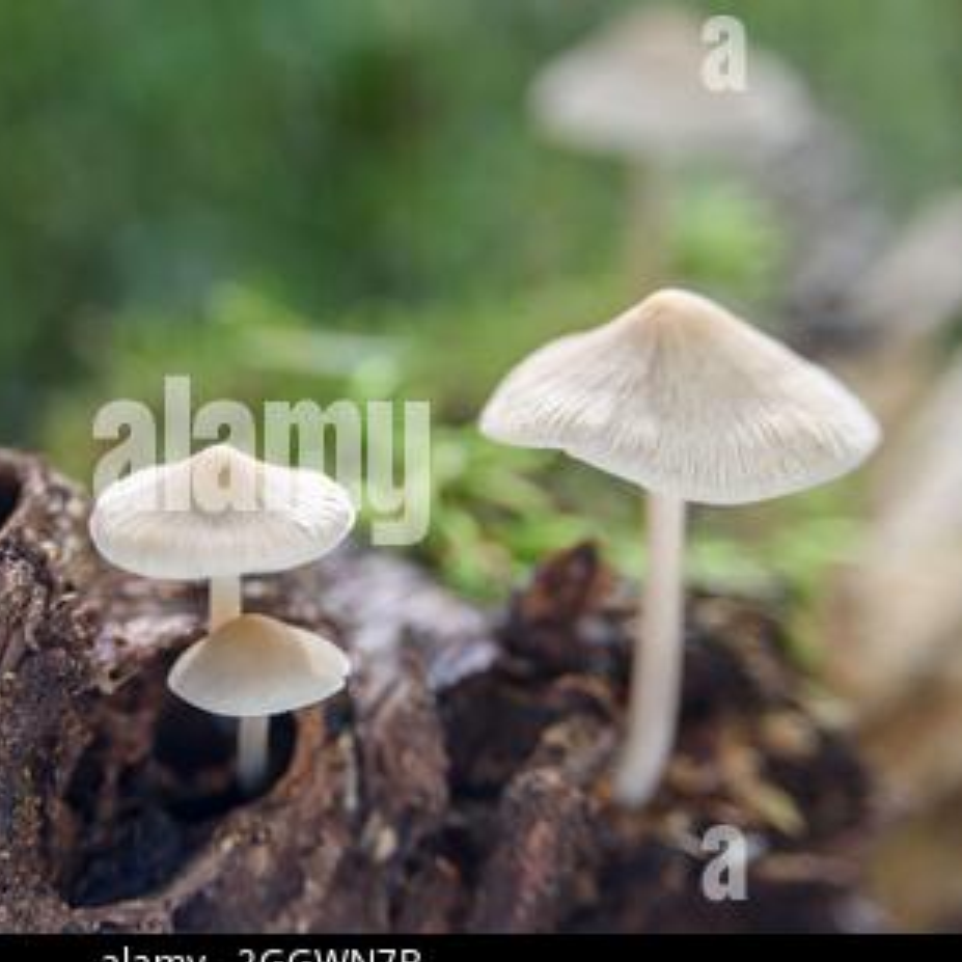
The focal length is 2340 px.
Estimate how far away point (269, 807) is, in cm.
18.4
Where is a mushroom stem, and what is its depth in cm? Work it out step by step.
Location: (655, 658)
Opposite edges: (639, 804), (670, 496)
Apparent size = sqrt((670 - 639)**2 + (804 - 496)**2) = 310 px
Physical size ~ 2.7 cm
Distance from the camera = focal length * physical size / apparent size = 2340 * 2.7 / 310 = 20.4 cm
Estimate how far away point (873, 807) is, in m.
0.23
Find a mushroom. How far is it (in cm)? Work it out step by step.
Location: (680, 452)
Opposite edges: (642, 801), (692, 297)
Apparent size = sqrt((692 - 642)**2 + (801 - 297)**2) = 506 px
Physical size ~ 3.9 cm
Distance from the camera = focal length * physical size / apparent size = 2340 * 3.9 / 506 = 18.0 cm
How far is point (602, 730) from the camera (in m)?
0.21
